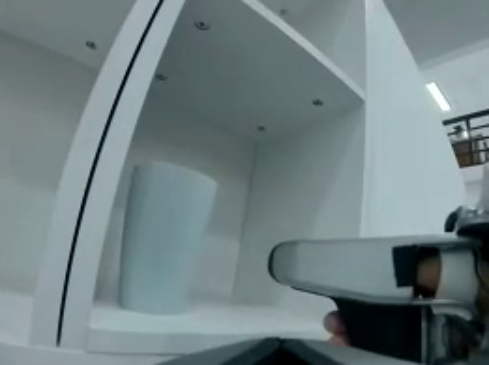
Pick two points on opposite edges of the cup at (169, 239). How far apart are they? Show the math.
Physical size ~ 6.6 cm
Endpoints: (124, 231), (201, 246)
Size in the image = sqrt((201 - 124)**2 + (246 - 231)**2) = 78 px
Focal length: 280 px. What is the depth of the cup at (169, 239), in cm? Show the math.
Distance from the camera = focal length * physical size / size in the image = 280 * 6.6 / 78 = 23.7 cm
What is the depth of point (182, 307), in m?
0.239
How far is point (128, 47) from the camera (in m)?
0.164
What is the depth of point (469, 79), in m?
3.763
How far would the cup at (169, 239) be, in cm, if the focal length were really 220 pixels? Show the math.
Distance from the camera = focal length * physical size / size in the image = 220 * 6.6 / 78 = 18.6 cm
